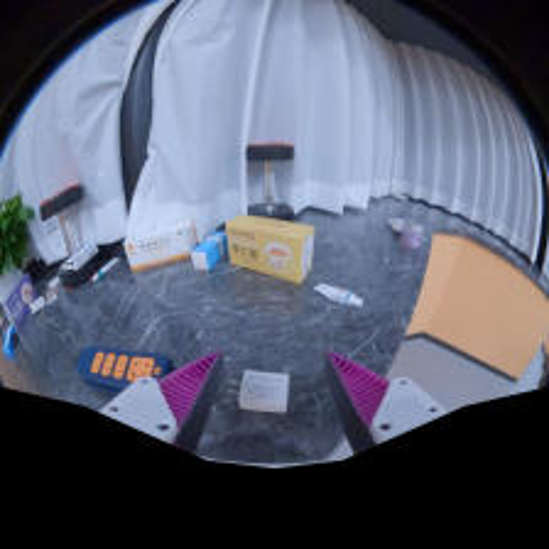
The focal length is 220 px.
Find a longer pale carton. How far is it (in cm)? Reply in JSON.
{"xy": [278, 248], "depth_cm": 40.2}
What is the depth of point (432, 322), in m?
1.192
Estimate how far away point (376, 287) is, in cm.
40.9
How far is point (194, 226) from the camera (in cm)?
52.3
